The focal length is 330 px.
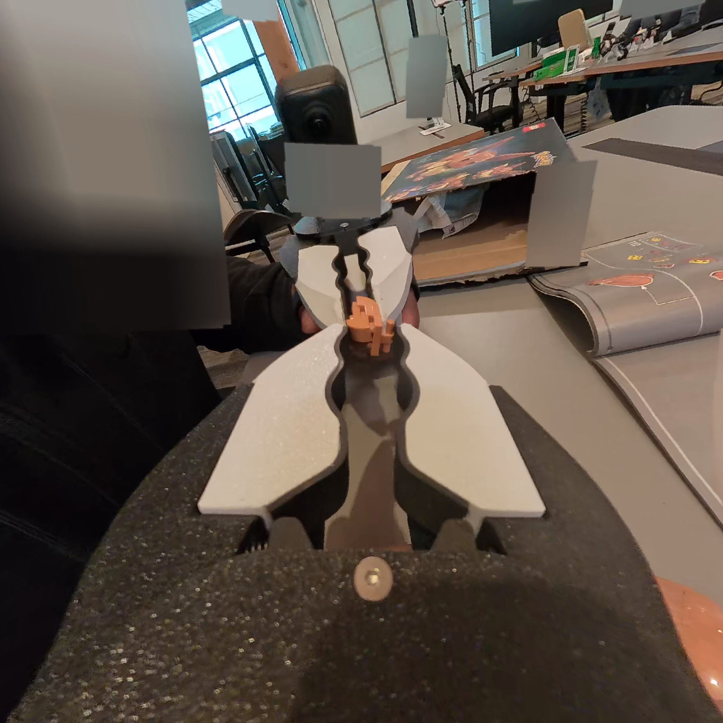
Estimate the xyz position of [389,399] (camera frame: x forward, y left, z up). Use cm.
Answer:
(26.3, -2.3, -3.0)

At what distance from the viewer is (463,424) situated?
0.268 ft

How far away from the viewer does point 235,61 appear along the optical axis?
14.415ft

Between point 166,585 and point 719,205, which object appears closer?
point 166,585

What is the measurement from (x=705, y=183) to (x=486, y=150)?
256mm

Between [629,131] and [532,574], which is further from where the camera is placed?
[629,131]

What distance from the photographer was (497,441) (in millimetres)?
77

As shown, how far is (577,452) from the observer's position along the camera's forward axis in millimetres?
183

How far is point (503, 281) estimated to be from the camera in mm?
333

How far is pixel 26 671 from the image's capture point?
0.155 metres

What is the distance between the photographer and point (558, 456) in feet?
0.241

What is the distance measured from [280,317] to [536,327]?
0.778 feet

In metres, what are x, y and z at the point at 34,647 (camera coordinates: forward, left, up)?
(0.159, 0.149, -0.130)

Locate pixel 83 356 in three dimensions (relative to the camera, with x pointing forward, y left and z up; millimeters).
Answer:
(212, 174, 3)

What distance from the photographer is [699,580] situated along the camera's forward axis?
0.129m

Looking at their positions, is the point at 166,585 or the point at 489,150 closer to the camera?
the point at 166,585

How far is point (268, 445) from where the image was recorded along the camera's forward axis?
77mm

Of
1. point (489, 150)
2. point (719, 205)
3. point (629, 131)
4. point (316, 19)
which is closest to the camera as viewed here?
point (719, 205)

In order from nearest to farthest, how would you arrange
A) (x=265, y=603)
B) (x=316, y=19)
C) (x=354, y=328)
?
(x=265, y=603) → (x=354, y=328) → (x=316, y=19)

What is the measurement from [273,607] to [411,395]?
0.193ft

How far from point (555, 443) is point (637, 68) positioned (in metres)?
2.941

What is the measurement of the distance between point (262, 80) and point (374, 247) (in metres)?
5.893

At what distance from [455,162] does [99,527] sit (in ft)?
1.808
